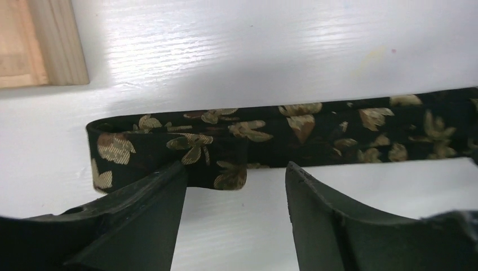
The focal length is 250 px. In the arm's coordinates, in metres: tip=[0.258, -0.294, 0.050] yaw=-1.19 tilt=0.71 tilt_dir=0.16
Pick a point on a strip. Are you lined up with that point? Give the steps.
Strip: pixel (405, 127)
Where the gripper would land if lowered vertically: (234, 165)
Gap right in the image ~ 0.147 m
Gap up in the image ~ 0.014 m
Image right, in the arm's axes = (cos(yaw), sin(yaw)) = (cos(-1.19), sin(-1.19)) = (0.372, -0.928)
Image up, in the arm's axes = (-sin(yaw), cos(yaw)) = (0.928, 0.372)
Move = gap right * image right + gap up * image up = 0.147 * (0.372, -0.928) + 0.014 * (0.928, 0.372) = (0.068, -0.131) m
Target = tip + move = (0.258, -0.294) + (0.068, -0.131) = (0.326, -0.425) m
Distance to move = sqrt(0.068**2 + (-0.131)**2) = 0.148 m
Lined up (within 0.02 m)? 0.148 >= 0.02, so no
